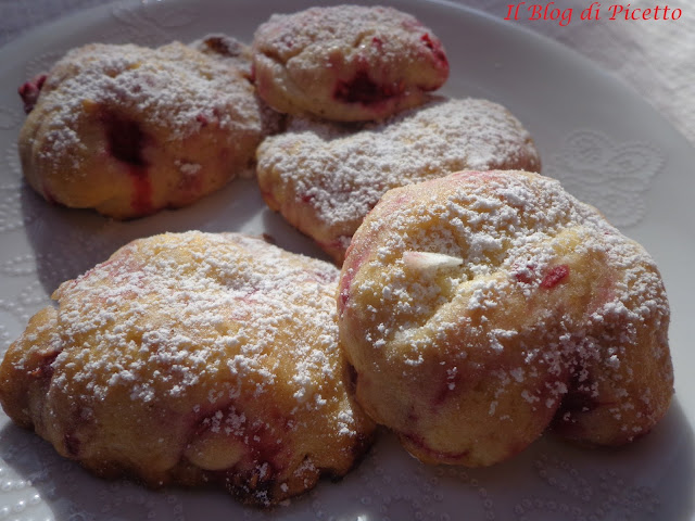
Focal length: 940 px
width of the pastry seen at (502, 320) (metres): 0.070
